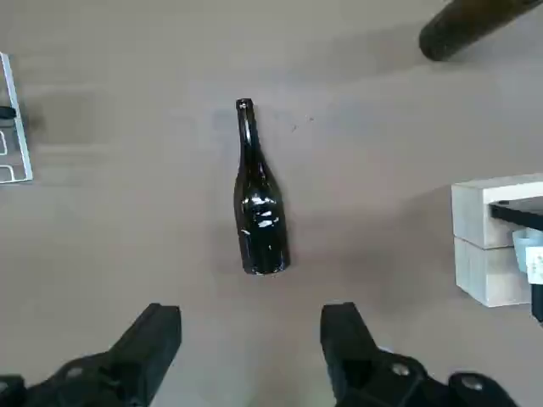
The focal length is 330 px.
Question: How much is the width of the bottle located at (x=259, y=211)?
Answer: 7.2 cm

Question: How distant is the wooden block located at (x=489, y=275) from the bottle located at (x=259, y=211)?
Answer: 38.5 cm

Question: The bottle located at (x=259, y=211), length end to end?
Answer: 29.0 cm

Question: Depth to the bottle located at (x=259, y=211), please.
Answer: 53.3 cm

